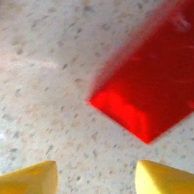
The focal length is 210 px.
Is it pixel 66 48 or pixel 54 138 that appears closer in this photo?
pixel 66 48

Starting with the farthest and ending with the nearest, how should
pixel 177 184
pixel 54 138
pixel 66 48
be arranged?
pixel 54 138
pixel 66 48
pixel 177 184

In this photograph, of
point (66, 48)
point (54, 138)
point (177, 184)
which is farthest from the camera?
point (54, 138)

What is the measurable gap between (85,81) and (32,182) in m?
0.05

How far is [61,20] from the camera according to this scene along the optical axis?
0.278 feet

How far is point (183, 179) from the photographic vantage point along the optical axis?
0.07 m

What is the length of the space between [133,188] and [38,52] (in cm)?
11.1

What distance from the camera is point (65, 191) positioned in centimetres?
15.6

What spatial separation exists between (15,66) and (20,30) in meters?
0.02

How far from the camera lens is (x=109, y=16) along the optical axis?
8.2cm

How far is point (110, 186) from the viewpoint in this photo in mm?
146

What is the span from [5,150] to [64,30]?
0.09m

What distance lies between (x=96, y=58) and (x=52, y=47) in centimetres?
2.0

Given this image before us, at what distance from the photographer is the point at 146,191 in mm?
76

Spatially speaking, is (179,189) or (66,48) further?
(66,48)

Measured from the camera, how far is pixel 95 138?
121mm

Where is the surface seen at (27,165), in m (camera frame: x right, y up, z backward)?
(-0.048, -0.048, -0.143)

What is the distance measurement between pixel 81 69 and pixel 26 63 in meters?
0.03

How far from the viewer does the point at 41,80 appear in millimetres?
102

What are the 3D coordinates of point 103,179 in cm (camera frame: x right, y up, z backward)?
(0.4, -5.7, -14.3)

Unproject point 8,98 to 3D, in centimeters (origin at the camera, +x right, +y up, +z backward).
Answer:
(-4.9, -0.1, -11.2)

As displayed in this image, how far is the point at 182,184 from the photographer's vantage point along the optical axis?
0.07m
